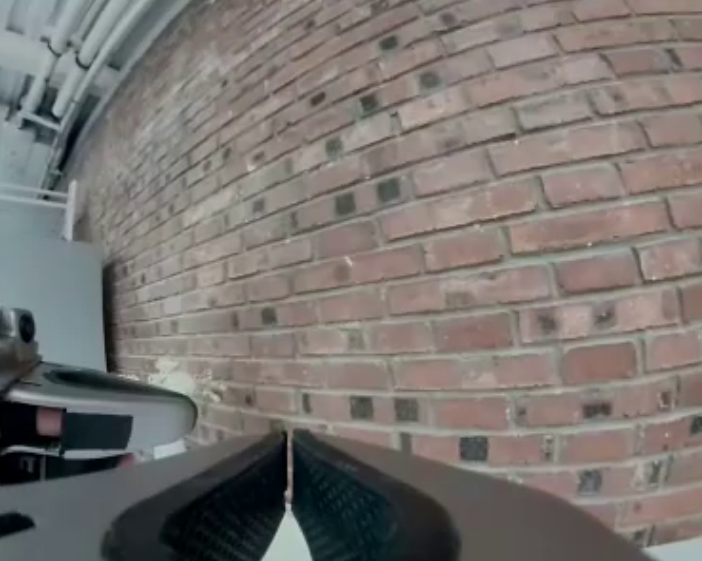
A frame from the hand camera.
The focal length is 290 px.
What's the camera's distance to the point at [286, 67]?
The camera is 56.4 centimetres from the point at [286, 67].
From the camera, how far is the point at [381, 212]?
Roughly 46.8 centimetres.
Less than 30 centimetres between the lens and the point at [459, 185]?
No.
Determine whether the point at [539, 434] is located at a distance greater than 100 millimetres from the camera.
Yes.
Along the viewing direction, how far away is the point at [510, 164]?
Depth: 38.6 centimetres.
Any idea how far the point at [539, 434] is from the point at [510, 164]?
About 37.6 centimetres.
